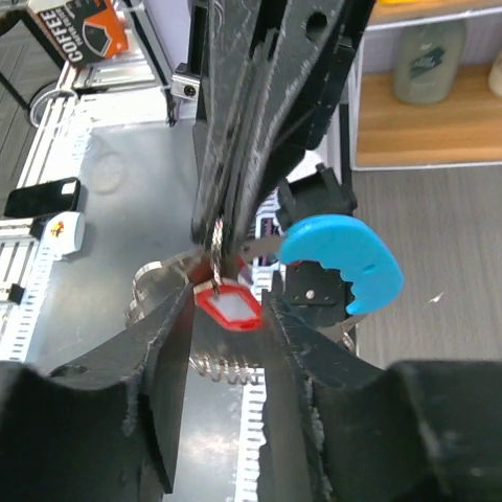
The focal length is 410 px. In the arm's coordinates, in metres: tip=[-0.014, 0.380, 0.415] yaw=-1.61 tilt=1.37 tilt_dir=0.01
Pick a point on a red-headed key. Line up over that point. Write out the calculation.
Red-headed key: pixel (231, 306)
Where the gripper would land: (227, 304)
Offset right in the image ≈ 0.000 m
Offset up in the image ≈ 0.000 m
Image right, in the arm's axes = (cos(yaw), sin(yaw)) = (cos(-1.61), sin(-1.61)) = (-0.039, -0.999)
Image up, in the arm's axes = (-sin(yaw), cos(yaw)) = (0.999, -0.039)
Move = offset right · image right + offset up · image up = 0.000 · (-0.039, -0.999) + 0.000 · (0.999, -0.039) = (0.000, 0.000) m
Goal = tip + move = (-0.014, 0.380) + (0.000, 0.000) = (-0.014, 0.380) m
Length of the move = √(0.000² + 0.000²) = 0.000 m
Lined up already (within 0.02 m)? 0.000 < 0.02, so yes
